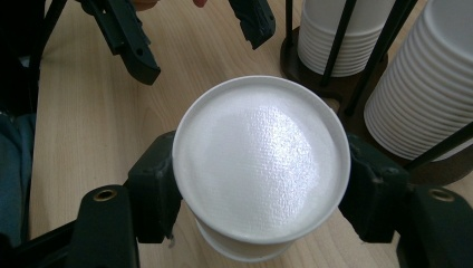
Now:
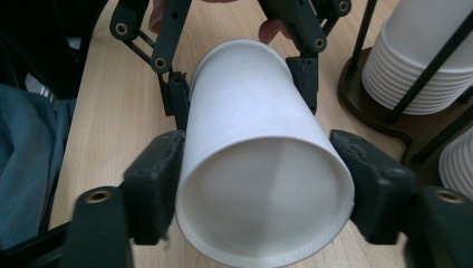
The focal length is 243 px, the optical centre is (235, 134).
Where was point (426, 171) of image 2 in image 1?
[355, 121]
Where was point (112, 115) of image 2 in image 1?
[75, 120]
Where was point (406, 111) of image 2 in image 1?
[334, 74]
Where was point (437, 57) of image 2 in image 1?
[341, 24]
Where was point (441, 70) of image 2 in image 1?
[350, 34]
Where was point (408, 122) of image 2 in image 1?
[338, 83]
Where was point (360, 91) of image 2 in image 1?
[298, 63]
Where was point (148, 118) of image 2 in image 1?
[112, 117]
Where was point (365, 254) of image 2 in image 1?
hidden
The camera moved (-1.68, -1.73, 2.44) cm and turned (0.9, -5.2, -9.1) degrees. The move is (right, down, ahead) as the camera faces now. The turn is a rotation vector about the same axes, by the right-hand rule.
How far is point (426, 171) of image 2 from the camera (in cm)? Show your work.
In image 1: (355, 121)
Lens distortion: small
With the camera's turn undone = (355, 121) rotated by (-0.9, 5.2, 9.1) degrees = (384, 146)
Shift in x = 384 - 426 = -42 px
Pixels from centre = 384 - 235 = 149 px
Depth = (focal length * move right - pixels from centre * move ahead) / shift = (243 * (-1.68) - 149 * 2.44) / (-42) = (-408.24 - 363.56) / (-42) = -771.8 / (-42) = 18.4 cm
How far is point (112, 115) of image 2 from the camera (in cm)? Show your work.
In image 1: (75, 120)
Lens distortion: small
With the camera's turn undone = (75, 120) rotated by (-0.9, 5.2, 9.1) degrees = (109, 102)
Shift in y = 102 - 115 = -13 px
Pixels from centre = 102 - 134 = -32 px
Depth = (focal length * move down - pixels from centre * move ahead) / shift = (243 * (-1.73) - (-32) * 2.44) / (-13) = (-420.39 - (-78.08)) / (-13) = -342.31 / (-13) = 26.3 cm
